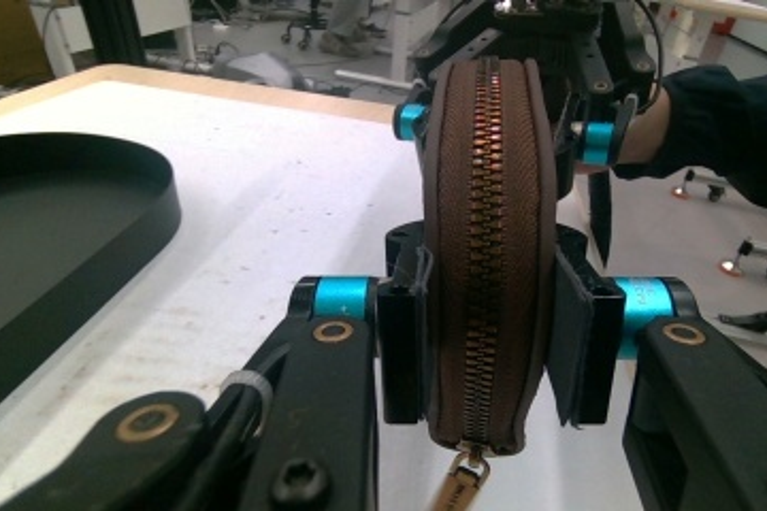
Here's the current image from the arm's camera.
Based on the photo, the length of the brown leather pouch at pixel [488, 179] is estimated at 8.8cm.
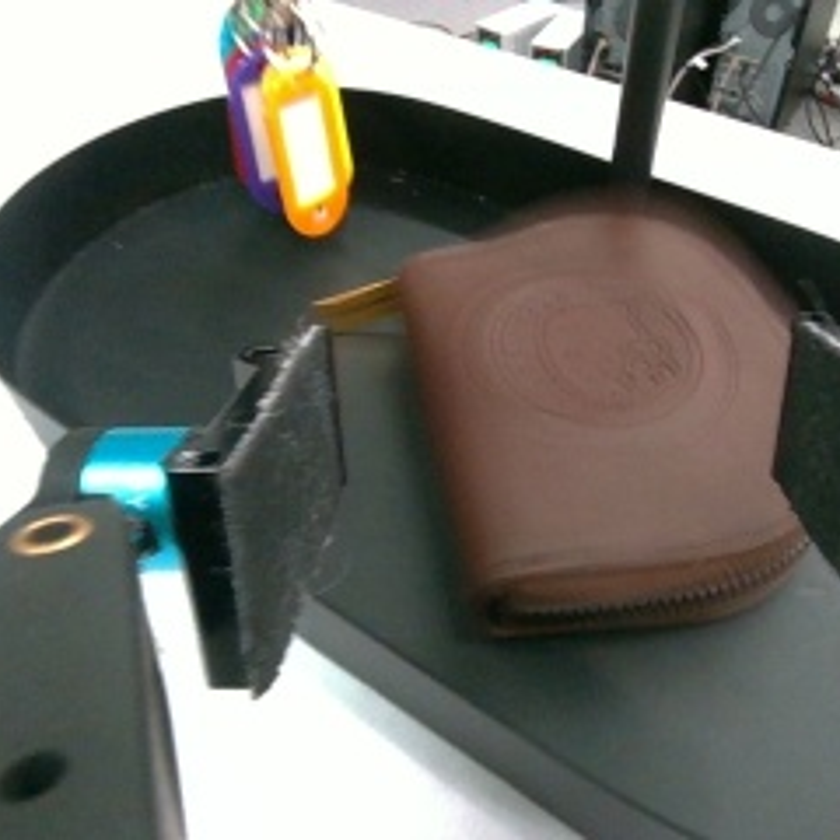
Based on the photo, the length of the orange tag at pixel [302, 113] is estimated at 5.0cm.
